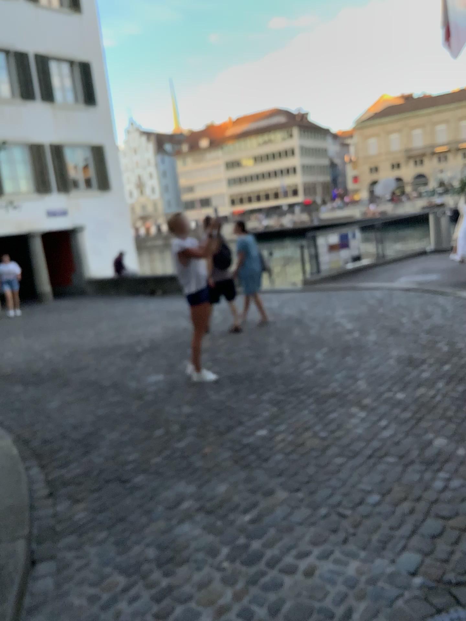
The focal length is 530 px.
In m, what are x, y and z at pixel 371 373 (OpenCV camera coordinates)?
(1.30, 0.65, 4.89)

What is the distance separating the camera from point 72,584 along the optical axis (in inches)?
91.6

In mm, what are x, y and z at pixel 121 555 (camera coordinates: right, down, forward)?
(-524, 1195, 2494)

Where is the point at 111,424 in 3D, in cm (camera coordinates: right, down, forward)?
(-100, 100, 437)

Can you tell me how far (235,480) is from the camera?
10.2ft

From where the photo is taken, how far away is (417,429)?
11.7ft

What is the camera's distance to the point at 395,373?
15.8 feet

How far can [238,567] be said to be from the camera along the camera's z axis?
89.6 inches

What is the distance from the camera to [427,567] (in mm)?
2143

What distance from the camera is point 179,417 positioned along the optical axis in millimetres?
4359

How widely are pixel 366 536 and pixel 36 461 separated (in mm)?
2485

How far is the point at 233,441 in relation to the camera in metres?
3.70

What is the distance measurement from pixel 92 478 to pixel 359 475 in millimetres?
1690

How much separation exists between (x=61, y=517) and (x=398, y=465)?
1950mm

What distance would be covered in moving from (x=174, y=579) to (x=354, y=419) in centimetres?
198

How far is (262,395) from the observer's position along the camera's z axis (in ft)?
15.3
